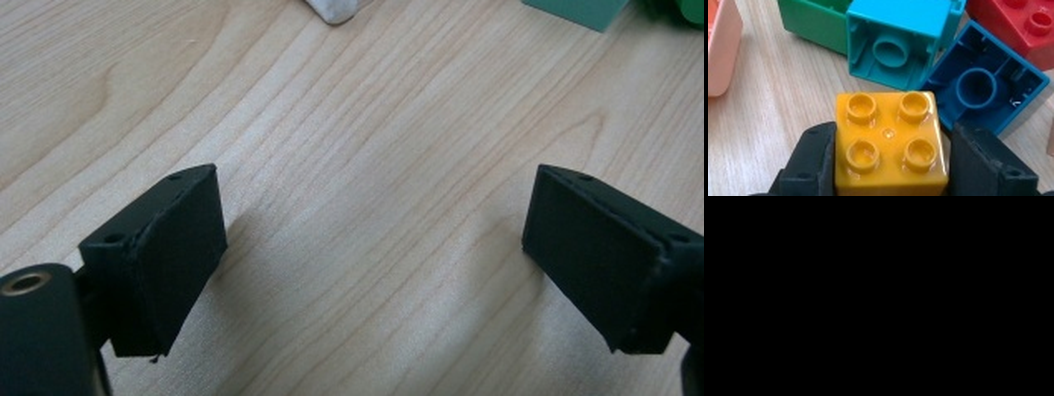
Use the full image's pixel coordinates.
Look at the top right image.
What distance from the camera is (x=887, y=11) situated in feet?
0.36

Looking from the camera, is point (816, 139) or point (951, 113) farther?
point (951, 113)

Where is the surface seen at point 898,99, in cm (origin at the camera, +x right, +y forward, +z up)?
(0.5, 9.2, -0.1)

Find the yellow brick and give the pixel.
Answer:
[890, 148]

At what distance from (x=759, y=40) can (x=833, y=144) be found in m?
0.08

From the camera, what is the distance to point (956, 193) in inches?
3.49

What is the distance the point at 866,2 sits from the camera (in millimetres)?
112

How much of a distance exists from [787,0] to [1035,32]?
0.09m

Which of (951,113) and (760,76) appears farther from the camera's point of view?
(760,76)

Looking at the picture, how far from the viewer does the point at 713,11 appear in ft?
0.41

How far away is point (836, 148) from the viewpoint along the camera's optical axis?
3.39 inches

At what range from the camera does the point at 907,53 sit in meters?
0.12

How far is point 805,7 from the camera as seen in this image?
12.2cm

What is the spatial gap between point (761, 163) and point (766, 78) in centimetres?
3.7

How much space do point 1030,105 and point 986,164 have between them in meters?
0.04

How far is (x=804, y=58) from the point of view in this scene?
13.8cm

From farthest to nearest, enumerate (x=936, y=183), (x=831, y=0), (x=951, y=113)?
(x=831, y=0) → (x=951, y=113) → (x=936, y=183)

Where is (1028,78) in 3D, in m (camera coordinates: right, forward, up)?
(0.045, 0.104, 0.006)
